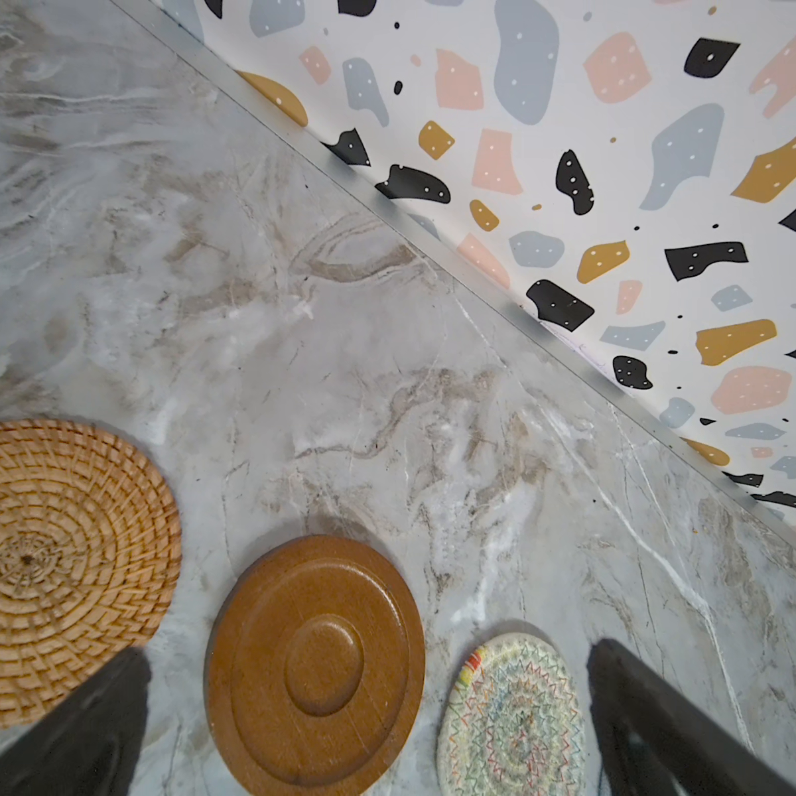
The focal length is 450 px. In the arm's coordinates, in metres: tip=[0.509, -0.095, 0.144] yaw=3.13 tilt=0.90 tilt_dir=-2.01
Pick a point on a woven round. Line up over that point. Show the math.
Woven round: pixel (9, 572)
Where the gripper would land: (232, 630)
Offset right in the picture ≈ -0.084 m
Offset up in the picture ≈ 0.023 m
Picture right, in the arm's axes = (cos(yaw), sin(yaw)) = (cos(3.13), sin(3.13)) = (-1.000, 0.012)
Picture up, in the arm's axes = (-sin(yaw), cos(yaw)) = (-0.012, -1.000)
Move = offset right × picture right + offset up × picture up = -0.084 × (-1.000, 0.012) + 0.023 × (-0.012, -1.000) = (0.084, -0.024) m
Goal = tip + move = (0.509, -0.095) + (0.084, -0.024) = (0.593, -0.119) m
Distance to move = √(0.084² + (-0.024)²) = 0.087 m
Already lined up (within 0.02 m)? 0.087 ≥ 0.02, so no
